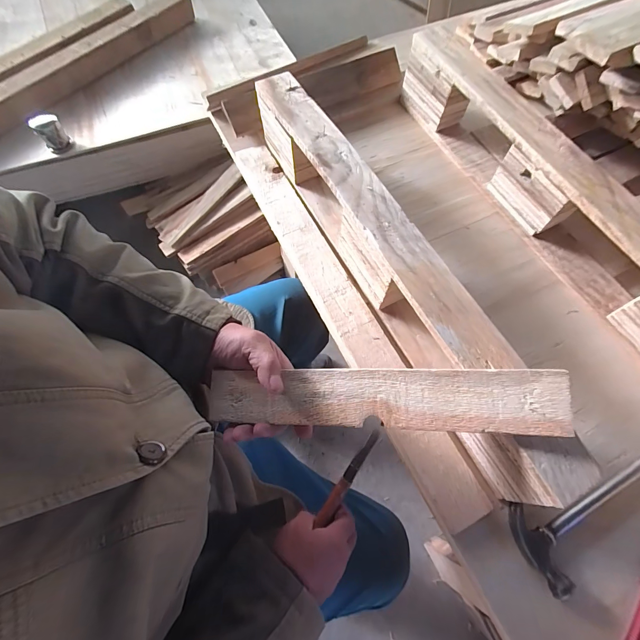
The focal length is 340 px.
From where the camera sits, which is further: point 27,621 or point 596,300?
point 596,300

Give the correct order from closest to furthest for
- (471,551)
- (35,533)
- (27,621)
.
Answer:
1. (27,621)
2. (35,533)
3. (471,551)

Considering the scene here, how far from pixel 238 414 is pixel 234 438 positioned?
0.026 meters

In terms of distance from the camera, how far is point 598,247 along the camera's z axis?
56.3 centimetres

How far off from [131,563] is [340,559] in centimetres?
27.0

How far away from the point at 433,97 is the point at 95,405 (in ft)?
2.330

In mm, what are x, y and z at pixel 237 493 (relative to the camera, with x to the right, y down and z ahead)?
(-100, 209, 414)

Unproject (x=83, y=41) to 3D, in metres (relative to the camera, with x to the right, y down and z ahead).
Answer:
(-0.836, -0.985, 1.215)

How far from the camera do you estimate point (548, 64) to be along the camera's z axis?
0.598m

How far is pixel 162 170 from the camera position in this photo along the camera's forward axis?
132.3 centimetres

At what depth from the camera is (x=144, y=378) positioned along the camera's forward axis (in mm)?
315

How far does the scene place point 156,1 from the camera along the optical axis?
1.403 m

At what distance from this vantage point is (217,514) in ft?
1.230

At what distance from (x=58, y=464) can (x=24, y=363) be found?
61mm

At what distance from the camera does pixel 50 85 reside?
114.5 centimetres

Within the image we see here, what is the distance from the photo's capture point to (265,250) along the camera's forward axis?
114.9 centimetres

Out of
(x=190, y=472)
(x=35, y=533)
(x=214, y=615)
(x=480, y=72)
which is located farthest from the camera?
(x=480, y=72)

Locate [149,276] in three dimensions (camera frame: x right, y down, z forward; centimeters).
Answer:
(-18.9, -4.8, 38.0)

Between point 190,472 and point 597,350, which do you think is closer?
point 190,472

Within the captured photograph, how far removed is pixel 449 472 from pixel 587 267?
398 millimetres

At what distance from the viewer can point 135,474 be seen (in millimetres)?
235

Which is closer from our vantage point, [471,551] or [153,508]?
[153,508]

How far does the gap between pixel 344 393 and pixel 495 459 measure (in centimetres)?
18.7
